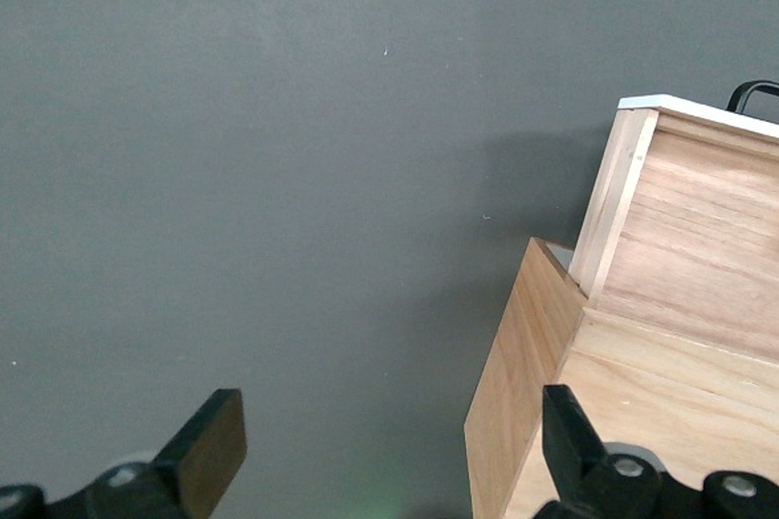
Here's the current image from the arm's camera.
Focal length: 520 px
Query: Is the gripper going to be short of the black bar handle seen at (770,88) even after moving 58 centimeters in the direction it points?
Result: No.
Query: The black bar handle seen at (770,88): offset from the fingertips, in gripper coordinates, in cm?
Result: right: 27.5, up: 14.9, forward: 24.4
